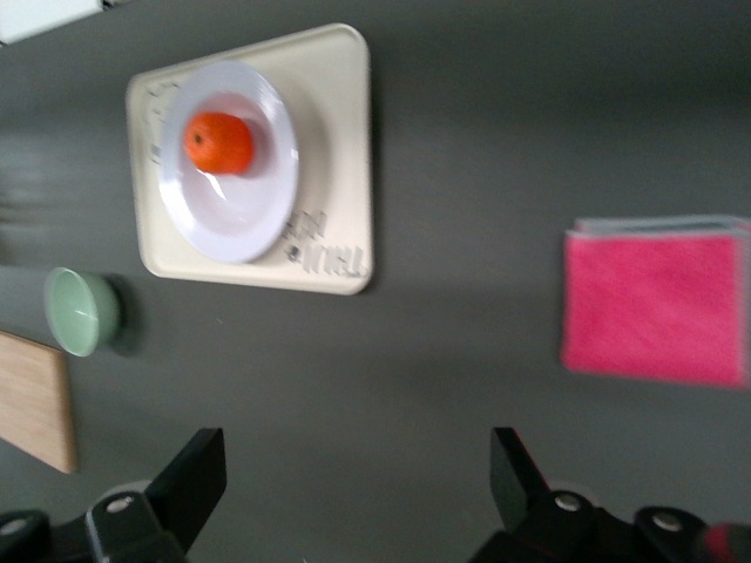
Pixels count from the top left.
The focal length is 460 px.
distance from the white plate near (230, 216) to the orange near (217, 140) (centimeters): 11
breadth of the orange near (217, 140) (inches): 3
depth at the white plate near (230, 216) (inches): 22
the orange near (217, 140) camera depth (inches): 19
